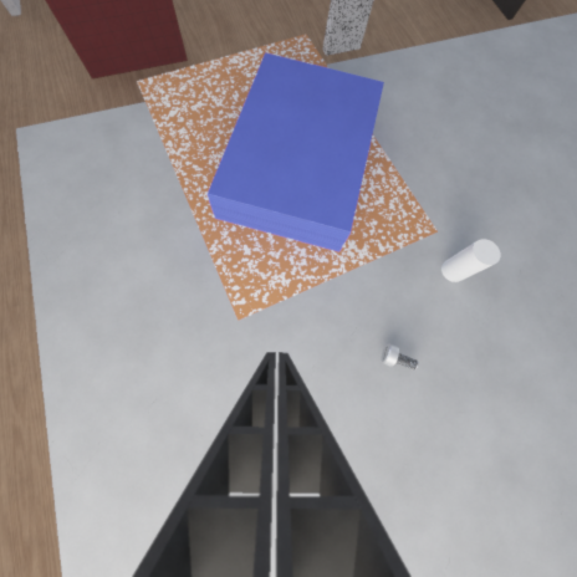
In the direction the gripper is pointing, how far off is the box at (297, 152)? about 0.275 m
To line the tool tip up with the box, do you move up or down in the image? up
Measure the sideways offset of the bolt from the jaws. right by 0.121 m
Advance the TCP 0.5 m along its approach direction: would it remain short of the cylinder? Yes or no? no
